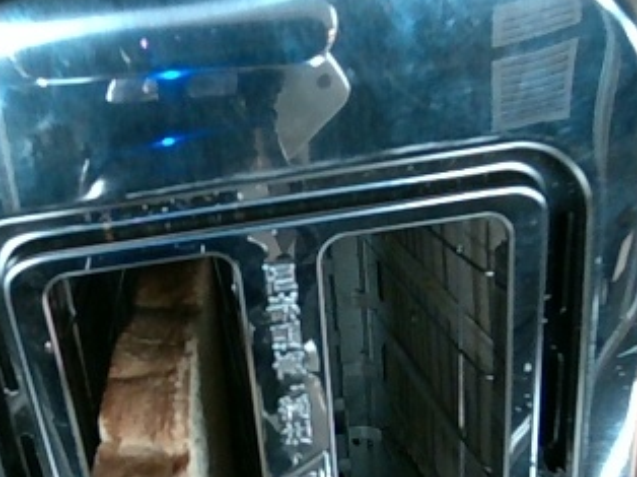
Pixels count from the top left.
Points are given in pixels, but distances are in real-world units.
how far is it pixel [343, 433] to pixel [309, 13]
0.18 meters
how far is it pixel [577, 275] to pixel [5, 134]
0.11 meters
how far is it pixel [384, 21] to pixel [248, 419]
0.08 meters
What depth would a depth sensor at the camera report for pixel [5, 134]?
0.13 meters
